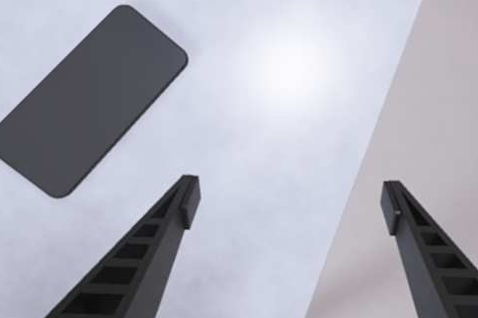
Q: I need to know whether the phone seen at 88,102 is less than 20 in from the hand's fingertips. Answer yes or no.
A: Yes
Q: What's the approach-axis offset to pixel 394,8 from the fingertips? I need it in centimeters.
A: Approx. 27.2 cm
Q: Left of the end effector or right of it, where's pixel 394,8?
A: Right
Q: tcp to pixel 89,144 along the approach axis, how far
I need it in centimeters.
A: Approx. 14.4 cm
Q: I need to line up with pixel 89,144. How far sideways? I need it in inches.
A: Left: 6.3 in
